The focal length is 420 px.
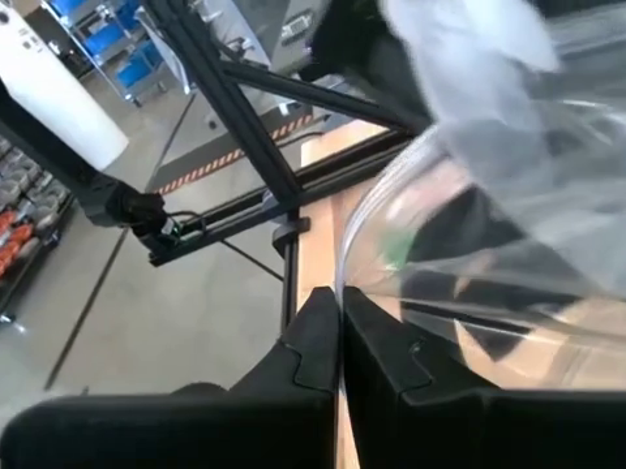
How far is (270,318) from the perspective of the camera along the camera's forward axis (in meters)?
1.722

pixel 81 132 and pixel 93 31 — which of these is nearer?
pixel 81 132

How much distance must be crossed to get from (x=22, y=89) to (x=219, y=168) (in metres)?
1.898

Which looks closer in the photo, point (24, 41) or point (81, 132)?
point (24, 41)

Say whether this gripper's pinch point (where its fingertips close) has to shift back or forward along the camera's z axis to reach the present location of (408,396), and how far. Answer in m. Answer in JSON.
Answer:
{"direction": "back", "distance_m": 0.050}

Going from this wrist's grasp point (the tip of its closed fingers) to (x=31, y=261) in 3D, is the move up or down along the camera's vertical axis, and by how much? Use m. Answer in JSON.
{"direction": "down", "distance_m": 0.185}

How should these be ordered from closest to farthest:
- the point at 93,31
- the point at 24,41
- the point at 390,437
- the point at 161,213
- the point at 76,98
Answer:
the point at 390,437 < the point at 161,213 < the point at 24,41 < the point at 76,98 < the point at 93,31

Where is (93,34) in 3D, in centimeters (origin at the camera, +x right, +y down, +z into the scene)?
(-220.2, -200.7, 413.1)

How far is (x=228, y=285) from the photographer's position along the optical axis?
6.537 feet

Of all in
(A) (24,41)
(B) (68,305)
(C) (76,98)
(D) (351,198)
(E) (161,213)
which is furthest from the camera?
(C) (76,98)

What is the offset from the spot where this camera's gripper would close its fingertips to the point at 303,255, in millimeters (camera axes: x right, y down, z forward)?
(-20, 10, 448)

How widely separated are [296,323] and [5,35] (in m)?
4.165

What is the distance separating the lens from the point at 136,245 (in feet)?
9.009

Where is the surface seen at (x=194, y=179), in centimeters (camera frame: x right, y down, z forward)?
(-83.2, -39.1, 295.4)

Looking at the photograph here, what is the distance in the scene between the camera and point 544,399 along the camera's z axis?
0.120 feet

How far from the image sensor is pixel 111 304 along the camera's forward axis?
2.378m

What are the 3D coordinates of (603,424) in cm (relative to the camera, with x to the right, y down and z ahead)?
(2.5, 1.6, 3.7)

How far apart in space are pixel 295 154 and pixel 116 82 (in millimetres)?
4490

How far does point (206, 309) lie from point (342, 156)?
1.486 m

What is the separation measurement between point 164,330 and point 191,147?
1.824 meters

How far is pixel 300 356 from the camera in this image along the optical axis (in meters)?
0.068

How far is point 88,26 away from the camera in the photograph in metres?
4.096

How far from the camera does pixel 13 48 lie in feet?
10.467

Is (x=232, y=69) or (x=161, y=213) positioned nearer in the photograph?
(x=232, y=69)

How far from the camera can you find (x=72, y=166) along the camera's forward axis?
2.036 feet

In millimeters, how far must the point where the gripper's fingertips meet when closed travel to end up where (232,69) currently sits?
456

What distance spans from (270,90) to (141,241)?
13.44 inches
